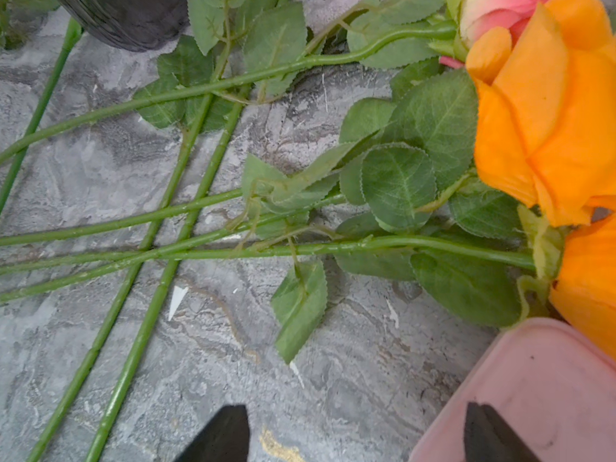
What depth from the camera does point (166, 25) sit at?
27.8 cm

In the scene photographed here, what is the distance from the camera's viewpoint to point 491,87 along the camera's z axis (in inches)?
4.81

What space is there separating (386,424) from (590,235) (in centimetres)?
11.3

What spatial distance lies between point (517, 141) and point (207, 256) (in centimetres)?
16.7

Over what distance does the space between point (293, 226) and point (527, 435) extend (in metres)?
0.13

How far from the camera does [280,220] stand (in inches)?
7.86

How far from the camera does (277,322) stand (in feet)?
0.66

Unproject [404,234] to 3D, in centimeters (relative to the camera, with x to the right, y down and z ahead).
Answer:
(4.3, 0.1, 15.7)

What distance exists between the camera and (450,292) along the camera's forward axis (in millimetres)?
149

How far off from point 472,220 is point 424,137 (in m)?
0.04

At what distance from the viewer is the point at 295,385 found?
0.19 metres

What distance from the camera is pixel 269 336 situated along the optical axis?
20.0 centimetres

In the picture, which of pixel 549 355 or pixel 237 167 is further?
pixel 237 167

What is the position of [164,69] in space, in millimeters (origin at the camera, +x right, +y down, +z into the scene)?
(-98, -106, 270)

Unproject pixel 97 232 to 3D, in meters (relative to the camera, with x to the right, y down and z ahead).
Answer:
(-0.131, 0.000, 0.256)

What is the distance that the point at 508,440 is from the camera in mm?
74

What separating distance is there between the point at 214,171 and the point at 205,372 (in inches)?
4.32

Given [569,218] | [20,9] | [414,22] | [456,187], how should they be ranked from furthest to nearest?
[20,9]
[414,22]
[456,187]
[569,218]

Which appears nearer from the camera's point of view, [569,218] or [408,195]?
[569,218]

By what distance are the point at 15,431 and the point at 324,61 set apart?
0.27 metres

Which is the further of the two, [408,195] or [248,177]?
[248,177]

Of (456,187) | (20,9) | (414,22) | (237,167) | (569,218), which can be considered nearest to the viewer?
(569,218)

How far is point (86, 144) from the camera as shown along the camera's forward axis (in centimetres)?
30.0
